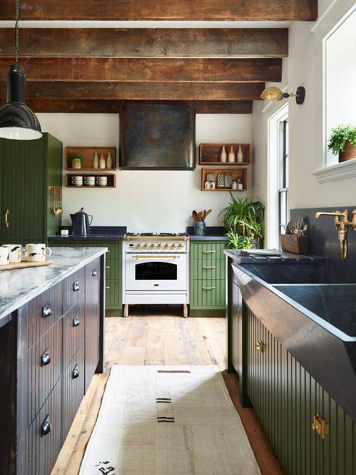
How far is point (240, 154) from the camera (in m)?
4.887
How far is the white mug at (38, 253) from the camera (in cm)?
186.8
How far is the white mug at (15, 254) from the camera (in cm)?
184.0
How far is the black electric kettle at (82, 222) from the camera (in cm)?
470.7
